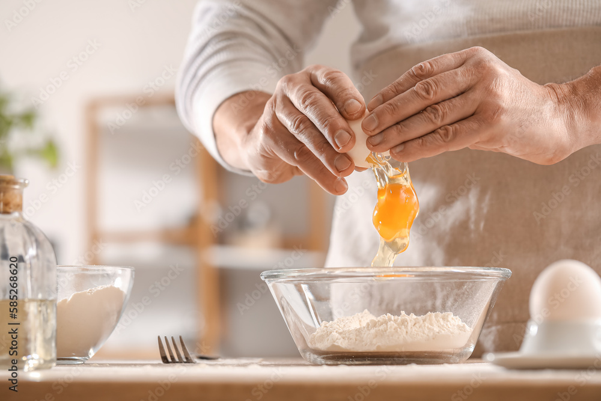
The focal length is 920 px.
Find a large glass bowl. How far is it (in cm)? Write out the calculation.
Position in the image: (383, 299)
Opposite edges: (280, 310), (491, 306)
Span in pixels = sqrt((491 - 280)^2 + (310 - 306)^2) = 211 px
Actual span: about 19.3 cm
Depth = focal length * actual span / span in pixels = 920 * 19.3 / 211 = 84.2 cm
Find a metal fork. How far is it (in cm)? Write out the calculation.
Position in the image: (177, 352)
Opposite edges: (158, 344), (195, 362)
Span in pixels = sqrt((195 - 158)^2 + (362 - 344)^2) = 41 px
Actual span: about 3.8 cm
Depth = focal length * actual span / span in pixels = 920 * 3.8 / 41 = 85.3 cm
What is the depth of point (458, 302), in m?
0.84
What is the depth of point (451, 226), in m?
1.10
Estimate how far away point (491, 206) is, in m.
1.09
